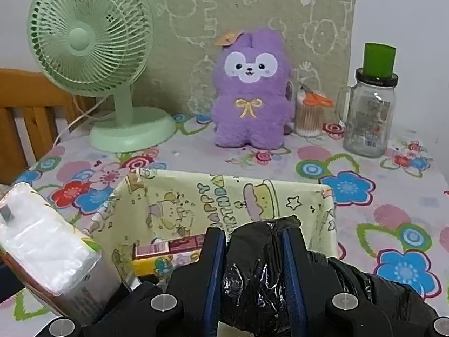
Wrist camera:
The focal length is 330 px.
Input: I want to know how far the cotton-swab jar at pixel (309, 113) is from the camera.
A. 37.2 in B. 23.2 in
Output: B. 23.2 in
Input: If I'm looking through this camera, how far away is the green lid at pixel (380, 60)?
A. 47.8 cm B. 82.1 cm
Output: A. 47.8 cm
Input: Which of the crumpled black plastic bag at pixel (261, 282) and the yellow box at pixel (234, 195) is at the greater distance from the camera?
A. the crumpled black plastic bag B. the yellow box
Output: B. the yellow box
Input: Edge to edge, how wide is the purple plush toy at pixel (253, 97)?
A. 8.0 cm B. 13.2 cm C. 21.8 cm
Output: B. 13.2 cm
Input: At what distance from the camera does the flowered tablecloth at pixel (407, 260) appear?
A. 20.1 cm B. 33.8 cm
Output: B. 33.8 cm
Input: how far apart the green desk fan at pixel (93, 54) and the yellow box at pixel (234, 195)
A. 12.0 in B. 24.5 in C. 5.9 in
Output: A. 12.0 in
